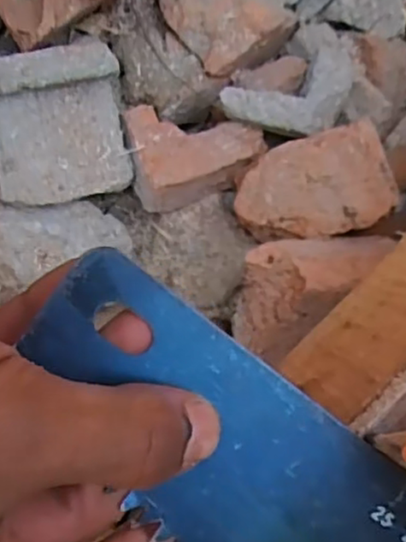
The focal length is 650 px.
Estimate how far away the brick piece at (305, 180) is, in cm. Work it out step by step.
Edges: (235, 213), (389, 166)
Physical span ≈ 9.0 cm
Span in pixels = √((389 - 235)² + (213 - 166)²) = 161 px
Depth = focal length × physical span / span in pixels = 650 × 9.0 / 161 = 36.3 cm
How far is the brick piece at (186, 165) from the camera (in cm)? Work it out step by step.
Edges: (129, 145), (266, 145)
Physical span ≈ 8.2 cm
Span in pixels = 266 - 129 = 137 px
Depth = focal length × physical span / span in pixels = 650 × 8.2 / 137 = 38.9 cm
